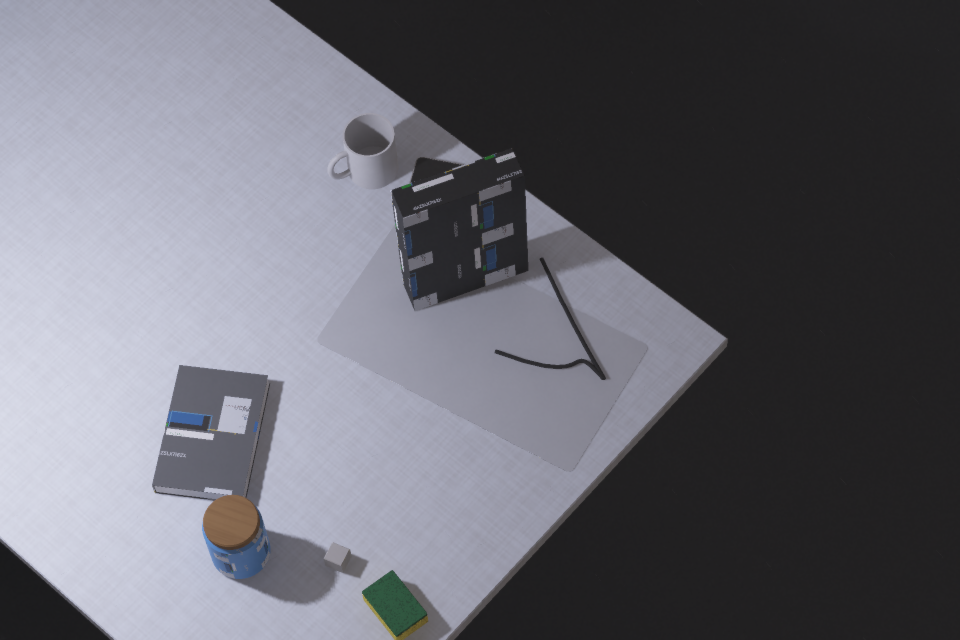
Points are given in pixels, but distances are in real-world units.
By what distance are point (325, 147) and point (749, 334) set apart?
1.115 meters

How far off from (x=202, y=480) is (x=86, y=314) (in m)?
0.359

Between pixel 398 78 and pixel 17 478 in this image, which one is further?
pixel 398 78

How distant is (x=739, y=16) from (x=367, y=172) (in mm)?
1430

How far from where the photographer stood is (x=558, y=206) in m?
4.786

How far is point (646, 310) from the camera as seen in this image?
372.9cm

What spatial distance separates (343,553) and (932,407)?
1.477 metres

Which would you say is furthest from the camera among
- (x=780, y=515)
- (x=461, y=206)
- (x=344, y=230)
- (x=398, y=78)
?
(x=398, y=78)

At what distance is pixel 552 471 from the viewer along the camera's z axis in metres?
3.610

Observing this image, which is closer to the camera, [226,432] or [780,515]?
[226,432]

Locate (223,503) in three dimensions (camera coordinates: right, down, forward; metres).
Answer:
(-0.367, 0.263, 3.472)

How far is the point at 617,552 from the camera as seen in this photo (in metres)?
4.443

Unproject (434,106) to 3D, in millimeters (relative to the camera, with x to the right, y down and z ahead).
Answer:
(-92, -432, 4905)

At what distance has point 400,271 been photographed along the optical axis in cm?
377.6

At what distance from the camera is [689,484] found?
14.764 ft

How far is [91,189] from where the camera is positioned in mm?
3866

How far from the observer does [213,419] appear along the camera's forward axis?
363.7 centimetres
